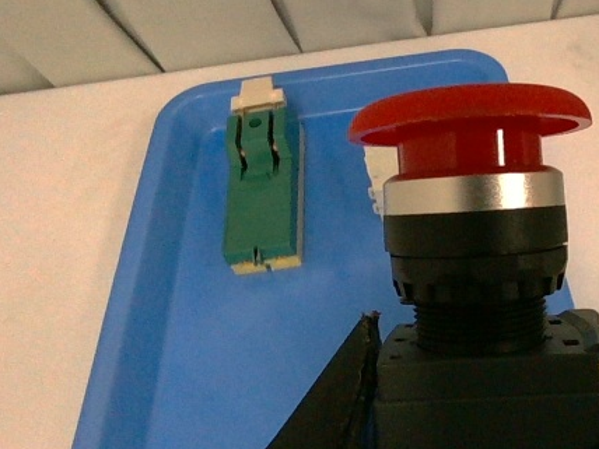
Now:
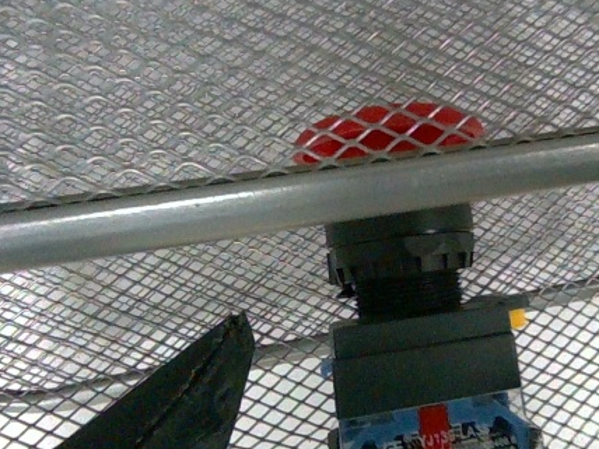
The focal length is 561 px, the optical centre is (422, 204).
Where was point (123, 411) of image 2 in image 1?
on the gripper
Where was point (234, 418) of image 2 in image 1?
on the gripper
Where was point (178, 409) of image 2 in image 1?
on the gripper
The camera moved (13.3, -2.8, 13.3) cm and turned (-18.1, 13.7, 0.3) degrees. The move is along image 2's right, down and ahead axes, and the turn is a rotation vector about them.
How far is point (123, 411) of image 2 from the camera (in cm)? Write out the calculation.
Same point in image 1: it moves with the camera, so can't triangulate
Depth ≈ 7.3 cm
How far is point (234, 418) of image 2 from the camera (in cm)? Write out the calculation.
Same point in image 1: it moves with the camera, so can't triangulate
Depth ≈ 9.3 cm
